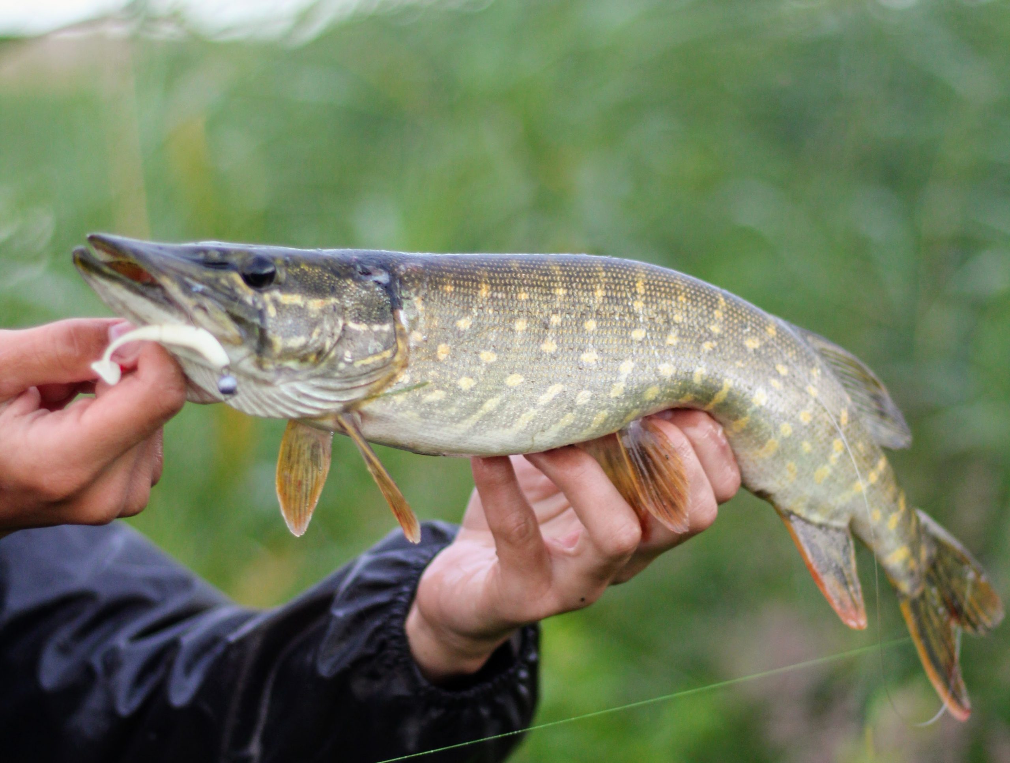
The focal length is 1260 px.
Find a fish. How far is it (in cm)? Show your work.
Location: (561, 390)
Endpoints: (73, 255), (985, 573)
Size in pixels = √((985 − 73)² + (573 − 255)²) = 966 px
True size ≈ 42.7 cm
Depth = focal length × true size / size in pixels = 1260 × 42.7 / 966 = 55.7 cm
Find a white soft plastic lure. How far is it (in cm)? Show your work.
Location: (173, 340)
Endpoints: (105, 349), (227, 353)
Size in pixels = √((227 − 105)² + (353 − 349)²) = 122 px
True size ≈ 4.7 cm
Depth = focal length × true size / size in pixels = 1260 × 4.7 / 122 = 48.5 cm
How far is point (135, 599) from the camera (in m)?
0.688
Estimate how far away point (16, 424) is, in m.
0.490
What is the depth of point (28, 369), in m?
0.489
